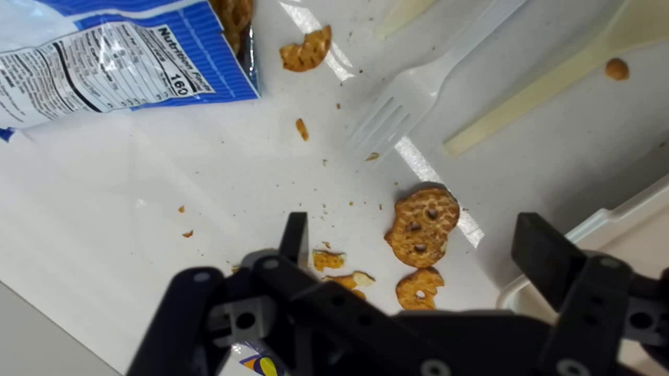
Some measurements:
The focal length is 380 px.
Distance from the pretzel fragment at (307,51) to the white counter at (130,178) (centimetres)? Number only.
15.2

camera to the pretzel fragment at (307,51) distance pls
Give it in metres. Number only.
0.210

